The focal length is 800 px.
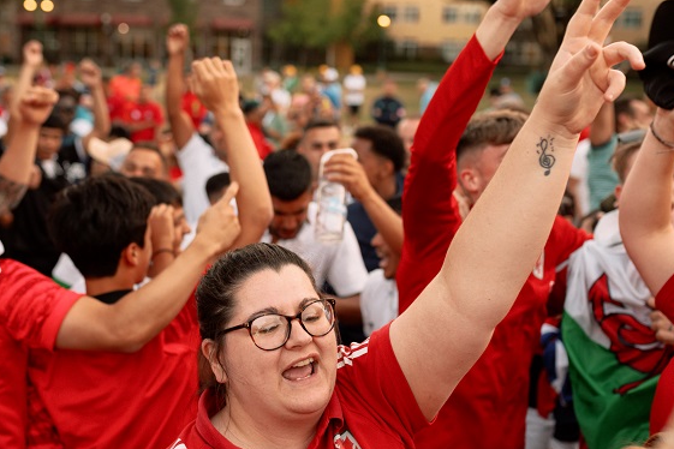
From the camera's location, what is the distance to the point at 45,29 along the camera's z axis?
5045 cm

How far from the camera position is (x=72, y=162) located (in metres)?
7.79

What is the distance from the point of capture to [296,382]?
5.83 ft

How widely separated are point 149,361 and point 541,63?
153ft

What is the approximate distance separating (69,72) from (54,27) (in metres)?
37.9

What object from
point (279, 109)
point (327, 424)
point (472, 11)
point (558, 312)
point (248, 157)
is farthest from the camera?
point (472, 11)

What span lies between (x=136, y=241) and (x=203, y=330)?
31.6 inches

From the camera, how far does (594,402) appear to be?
306cm

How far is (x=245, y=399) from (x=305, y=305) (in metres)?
0.25

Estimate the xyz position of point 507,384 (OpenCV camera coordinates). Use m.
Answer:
(0.59, 0.56, 2.83)

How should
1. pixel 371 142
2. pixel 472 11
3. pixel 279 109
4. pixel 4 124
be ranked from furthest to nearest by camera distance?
pixel 472 11 > pixel 279 109 > pixel 4 124 > pixel 371 142

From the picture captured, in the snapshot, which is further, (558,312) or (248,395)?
(558,312)

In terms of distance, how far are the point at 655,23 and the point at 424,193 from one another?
898mm

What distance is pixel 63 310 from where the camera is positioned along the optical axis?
7.72ft

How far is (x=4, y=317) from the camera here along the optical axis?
2356mm

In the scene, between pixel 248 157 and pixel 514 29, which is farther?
pixel 248 157

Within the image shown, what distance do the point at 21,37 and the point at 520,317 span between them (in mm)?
53077

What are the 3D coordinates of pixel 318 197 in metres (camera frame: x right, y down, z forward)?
(-0.09, -0.13, 3.85)

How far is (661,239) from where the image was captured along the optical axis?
2.55 meters

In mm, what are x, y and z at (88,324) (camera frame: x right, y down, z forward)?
(-729, 294, 2351)

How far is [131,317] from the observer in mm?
2351

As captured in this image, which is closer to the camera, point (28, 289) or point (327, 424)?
point (327, 424)

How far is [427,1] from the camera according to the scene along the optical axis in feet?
197
